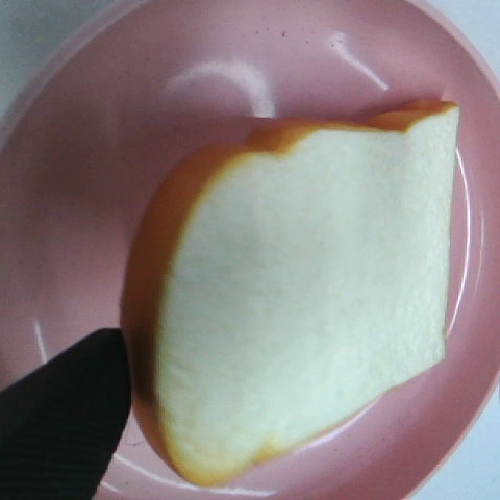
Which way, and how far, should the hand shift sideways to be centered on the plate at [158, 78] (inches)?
Estimate: 1.8 inches left.
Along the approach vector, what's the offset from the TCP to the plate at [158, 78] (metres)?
The plate at [158, 78] is 0.056 metres ahead.
